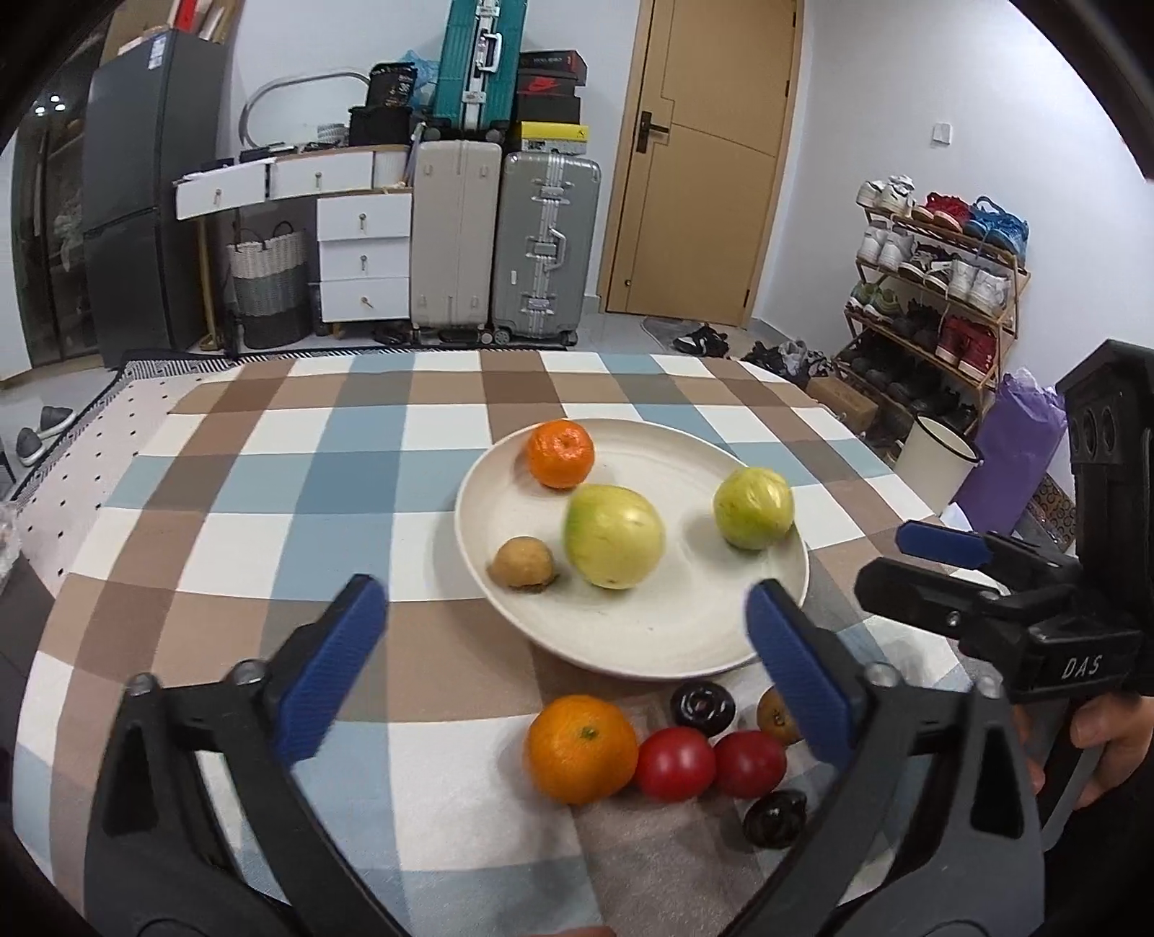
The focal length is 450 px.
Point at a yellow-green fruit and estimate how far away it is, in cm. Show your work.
Position in the image: (614, 535)
Edge pixels: (614, 486), (614, 589)
Size in the image = 589 − 486 = 103 px
Actual size ≈ 6.1 cm
Distance from the camera = focal length × actual size / size in the image = 450 × 6.1 / 103 = 26.7 cm
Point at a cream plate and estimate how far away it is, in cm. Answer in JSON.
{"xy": [679, 625], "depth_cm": 25.1}
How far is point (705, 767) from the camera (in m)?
0.153
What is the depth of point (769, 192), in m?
2.199
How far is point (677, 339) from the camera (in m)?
2.198
